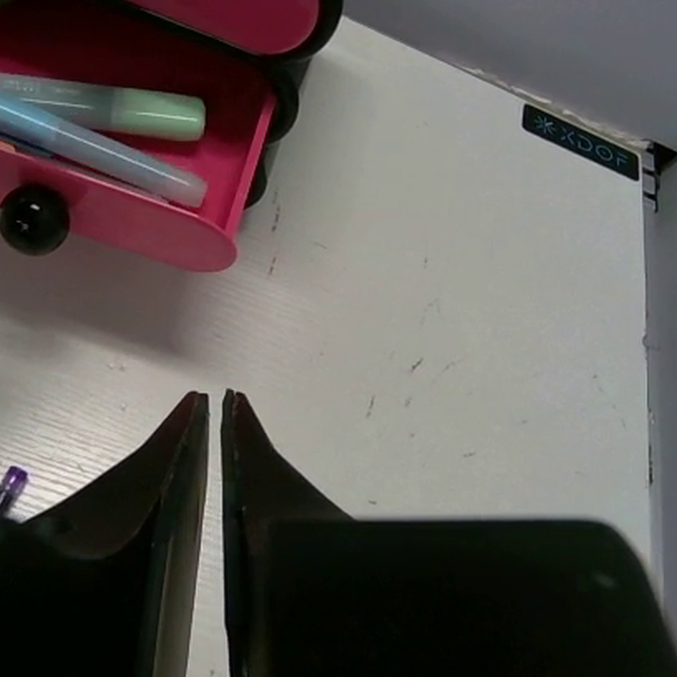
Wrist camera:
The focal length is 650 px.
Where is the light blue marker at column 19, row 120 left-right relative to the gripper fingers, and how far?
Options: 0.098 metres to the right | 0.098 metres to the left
0.098 metres to the left

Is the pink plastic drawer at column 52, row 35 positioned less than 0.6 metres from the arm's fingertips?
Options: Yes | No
Yes

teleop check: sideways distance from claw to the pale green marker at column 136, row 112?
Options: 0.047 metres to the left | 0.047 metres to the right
0.047 metres to the left

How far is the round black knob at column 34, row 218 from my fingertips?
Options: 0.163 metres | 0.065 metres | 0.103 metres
0.163 metres

